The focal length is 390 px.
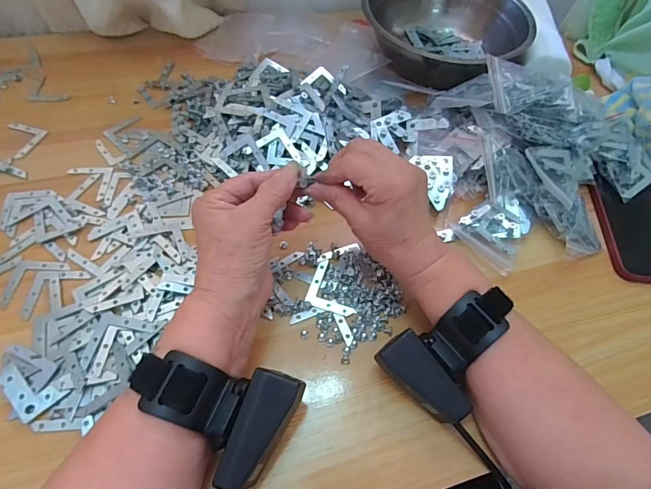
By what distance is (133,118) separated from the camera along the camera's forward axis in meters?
0.461

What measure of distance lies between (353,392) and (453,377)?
77mm

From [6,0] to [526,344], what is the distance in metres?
0.729

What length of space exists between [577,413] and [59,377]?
35.6cm

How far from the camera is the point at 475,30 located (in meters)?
0.540

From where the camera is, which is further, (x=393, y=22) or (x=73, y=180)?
(x=393, y=22)

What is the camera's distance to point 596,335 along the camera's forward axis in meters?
0.325

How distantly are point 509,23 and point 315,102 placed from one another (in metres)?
0.301

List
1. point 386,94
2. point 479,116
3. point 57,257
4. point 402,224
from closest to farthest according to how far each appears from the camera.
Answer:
point 402,224
point 57,257
point 479,116
point 386,94

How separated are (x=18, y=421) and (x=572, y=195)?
1.633 feet

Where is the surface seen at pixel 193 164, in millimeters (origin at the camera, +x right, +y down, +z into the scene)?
(-134, -82, 416)

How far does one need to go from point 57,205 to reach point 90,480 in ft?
0.901

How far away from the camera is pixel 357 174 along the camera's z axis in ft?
0.898

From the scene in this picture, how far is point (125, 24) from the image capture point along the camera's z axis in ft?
1.759

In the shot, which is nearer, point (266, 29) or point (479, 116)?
point (479, 116)

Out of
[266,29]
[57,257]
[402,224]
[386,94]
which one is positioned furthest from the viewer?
[266,29]

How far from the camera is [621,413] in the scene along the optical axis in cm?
23.9

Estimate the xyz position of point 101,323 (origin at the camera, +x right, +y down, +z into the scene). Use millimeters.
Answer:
(-173, 62, 321)

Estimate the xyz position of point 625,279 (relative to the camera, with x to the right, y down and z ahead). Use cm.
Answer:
(29.0, 3.4, 35.6)

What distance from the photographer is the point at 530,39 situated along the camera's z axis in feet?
1.493

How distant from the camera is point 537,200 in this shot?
1.239 feet

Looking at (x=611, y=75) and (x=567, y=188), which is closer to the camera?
(x=567, y=188)

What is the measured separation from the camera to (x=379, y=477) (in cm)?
27.1
